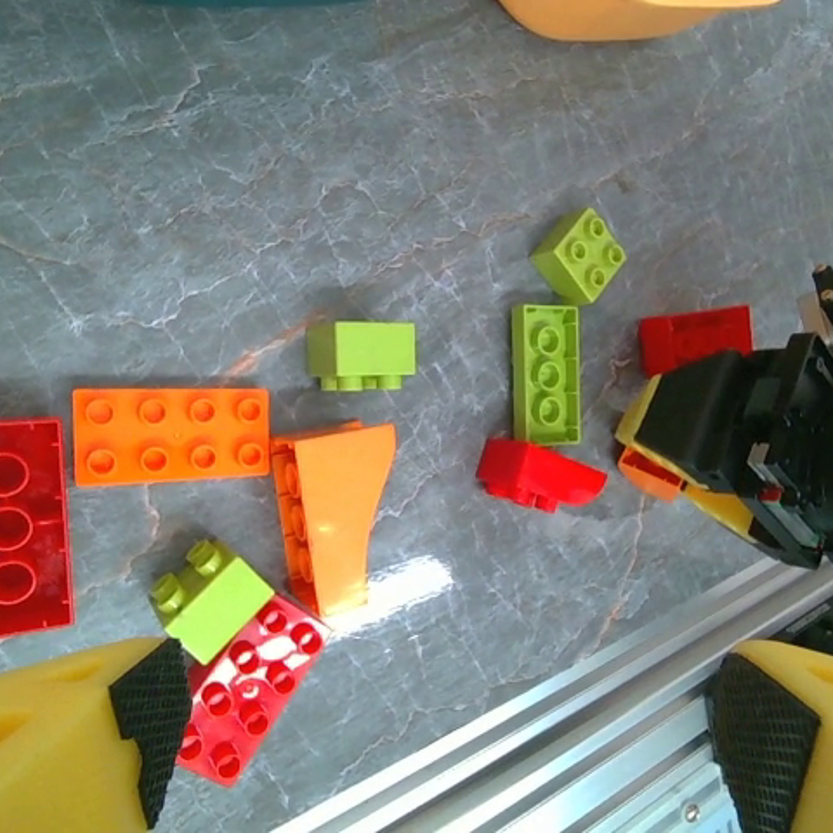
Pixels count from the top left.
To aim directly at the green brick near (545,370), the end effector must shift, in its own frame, down.
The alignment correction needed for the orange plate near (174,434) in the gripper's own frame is 9 centimeters left and 3 centimeters down.
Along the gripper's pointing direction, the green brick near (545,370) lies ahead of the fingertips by 23 centimeters.
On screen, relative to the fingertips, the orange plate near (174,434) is higher.
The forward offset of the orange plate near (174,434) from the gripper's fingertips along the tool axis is 14 centimeters.
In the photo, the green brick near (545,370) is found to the right of the gripper.
